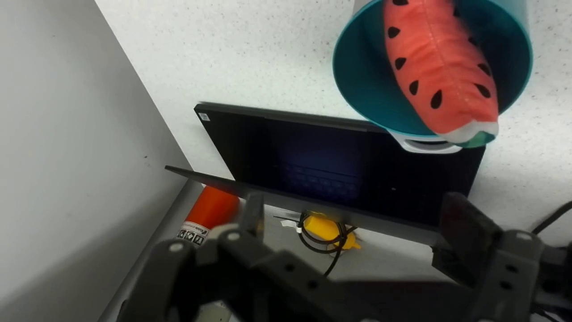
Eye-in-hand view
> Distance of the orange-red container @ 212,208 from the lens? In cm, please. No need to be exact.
Roughly 64 cm
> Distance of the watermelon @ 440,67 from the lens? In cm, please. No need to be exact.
Roughly 20 cm
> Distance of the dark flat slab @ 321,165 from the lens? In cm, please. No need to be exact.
Roughly 44 cm
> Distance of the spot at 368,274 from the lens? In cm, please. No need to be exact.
Roughly 60 cm
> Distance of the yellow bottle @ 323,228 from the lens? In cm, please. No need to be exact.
Roughly 57 cm
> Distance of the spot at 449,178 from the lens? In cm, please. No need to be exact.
Roughly 36 cm
